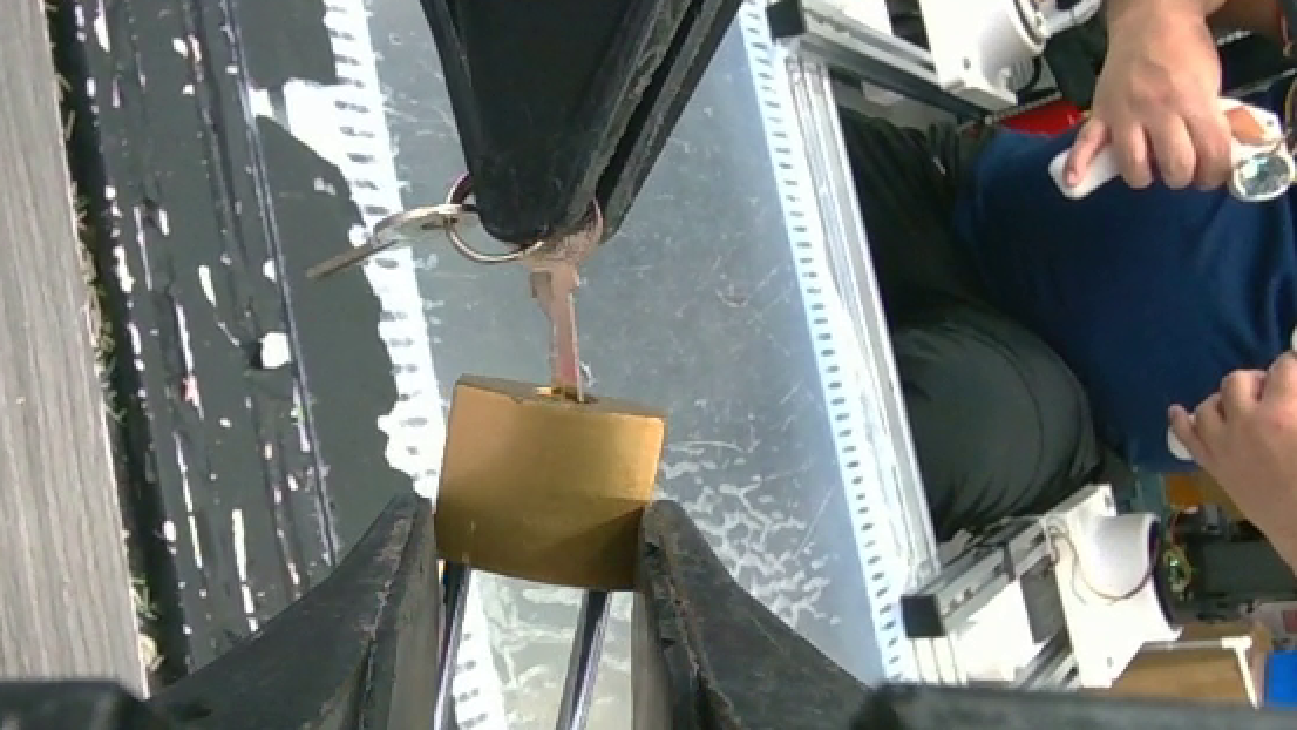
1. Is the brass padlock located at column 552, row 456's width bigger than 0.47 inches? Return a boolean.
True
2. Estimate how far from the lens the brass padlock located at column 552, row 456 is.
5.4 inches.
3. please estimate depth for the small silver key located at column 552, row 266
5.3 inches.
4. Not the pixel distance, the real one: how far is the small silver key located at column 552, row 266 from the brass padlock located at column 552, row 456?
1.0 inches.
